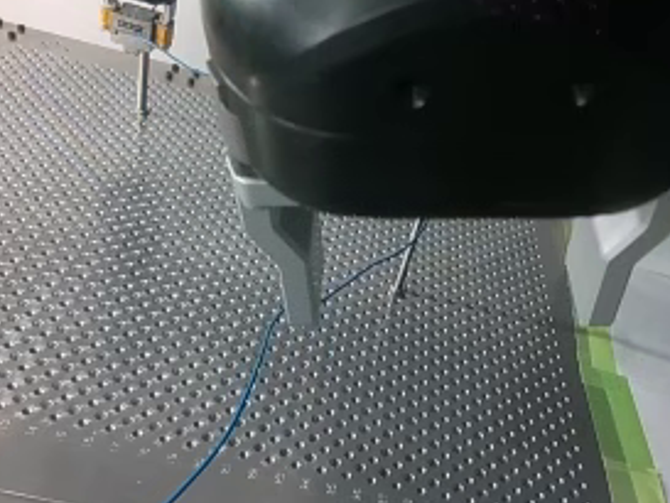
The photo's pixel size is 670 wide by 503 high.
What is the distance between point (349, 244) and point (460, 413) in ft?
0.822

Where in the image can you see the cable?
(236, 418)

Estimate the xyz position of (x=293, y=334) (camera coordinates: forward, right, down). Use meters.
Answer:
(0.685, -0.038, 0.077)

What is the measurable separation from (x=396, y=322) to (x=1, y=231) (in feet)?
1.242

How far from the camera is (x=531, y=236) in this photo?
0.920 metres

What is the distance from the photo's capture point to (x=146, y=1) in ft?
2.698

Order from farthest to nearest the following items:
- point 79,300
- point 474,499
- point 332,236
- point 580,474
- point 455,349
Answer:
point 332,236 > point 455,349 > point 79,300 > point 580,474 > point 474,499

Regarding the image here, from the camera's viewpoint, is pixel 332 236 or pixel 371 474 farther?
pixel 332 236

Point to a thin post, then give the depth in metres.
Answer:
(403, 261), 0.748 metres

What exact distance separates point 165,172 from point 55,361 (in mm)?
312

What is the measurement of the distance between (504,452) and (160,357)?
0.300 meters

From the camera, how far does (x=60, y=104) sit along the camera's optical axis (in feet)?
3.059

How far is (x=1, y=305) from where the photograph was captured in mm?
644

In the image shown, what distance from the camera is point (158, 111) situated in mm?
974

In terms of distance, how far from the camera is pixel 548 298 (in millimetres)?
821

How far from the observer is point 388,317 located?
2.406 ft

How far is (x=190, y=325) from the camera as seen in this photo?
0.669m

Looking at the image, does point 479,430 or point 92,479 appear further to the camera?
point 479,430

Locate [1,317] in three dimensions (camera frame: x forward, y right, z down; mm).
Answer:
(632, -271, 55)
